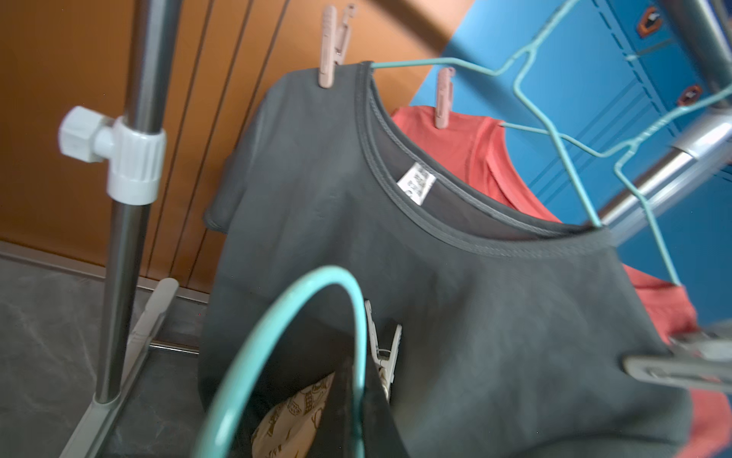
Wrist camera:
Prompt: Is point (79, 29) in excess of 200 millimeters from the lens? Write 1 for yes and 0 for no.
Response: 1

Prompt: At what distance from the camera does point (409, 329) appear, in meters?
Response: Roughly 0.234 meters.

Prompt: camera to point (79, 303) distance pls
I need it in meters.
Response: Roughly 0.416 meters.

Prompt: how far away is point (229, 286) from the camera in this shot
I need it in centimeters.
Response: Roughly 32.6 centimeters.

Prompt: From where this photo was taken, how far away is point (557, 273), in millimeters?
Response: Roughly 164 millimeters.

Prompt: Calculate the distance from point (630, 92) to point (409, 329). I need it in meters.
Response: Roughly 0.556 meters.

